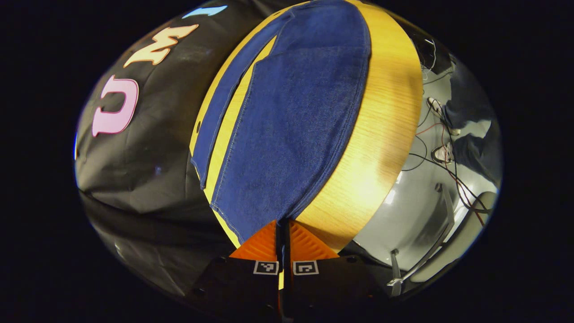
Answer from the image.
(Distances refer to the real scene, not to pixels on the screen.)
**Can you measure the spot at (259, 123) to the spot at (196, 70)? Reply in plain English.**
About 23 inches apart.

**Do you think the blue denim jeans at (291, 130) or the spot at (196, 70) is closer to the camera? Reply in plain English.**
Pretty sure it's the blue denim jeans at (291, 130).

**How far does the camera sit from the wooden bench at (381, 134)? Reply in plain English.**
It's 3 inches away.

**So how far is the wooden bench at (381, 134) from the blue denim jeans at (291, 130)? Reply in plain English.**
Straight line: 3 inches.

